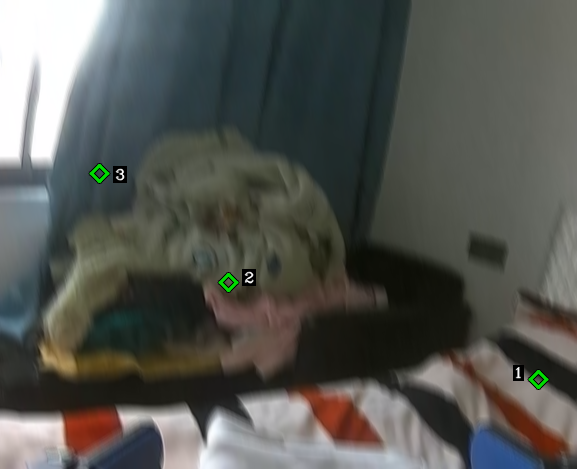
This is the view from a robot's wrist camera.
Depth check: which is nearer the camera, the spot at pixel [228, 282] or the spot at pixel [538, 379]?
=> the spot at pixel [538, 379]
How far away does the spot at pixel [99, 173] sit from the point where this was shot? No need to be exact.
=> 1.6m
